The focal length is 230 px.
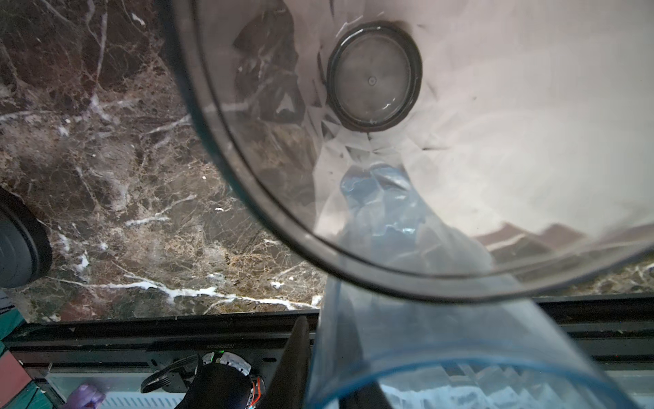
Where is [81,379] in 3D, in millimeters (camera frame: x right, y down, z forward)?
(-322, 229, 308)

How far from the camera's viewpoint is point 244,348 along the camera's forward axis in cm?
25.4

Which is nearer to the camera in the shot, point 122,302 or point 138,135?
point 138,135

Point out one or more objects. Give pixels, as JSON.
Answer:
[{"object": "grey glass", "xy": [460, 160]}, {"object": "blue glass", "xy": [424, 336]}]

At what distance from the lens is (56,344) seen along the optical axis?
0.965 ft

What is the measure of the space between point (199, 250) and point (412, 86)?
0.222 m

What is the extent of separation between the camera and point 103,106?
0.592 ft

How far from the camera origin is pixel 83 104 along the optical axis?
18.2 cm

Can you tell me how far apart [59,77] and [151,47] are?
0.273 feet

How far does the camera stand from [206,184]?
7.69 inches

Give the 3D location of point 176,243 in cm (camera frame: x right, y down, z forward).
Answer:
(-13.8, 4.1, 22.0)

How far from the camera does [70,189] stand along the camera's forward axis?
0.210 meters

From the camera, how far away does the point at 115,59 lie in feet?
0.550

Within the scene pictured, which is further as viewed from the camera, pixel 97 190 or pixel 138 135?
pixel 97 190

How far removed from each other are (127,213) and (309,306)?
19.1 cm

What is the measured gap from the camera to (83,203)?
8.45 inches

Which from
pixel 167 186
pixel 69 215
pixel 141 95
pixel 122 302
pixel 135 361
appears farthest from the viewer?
pixel 135 361

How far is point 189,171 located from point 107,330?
0.240m
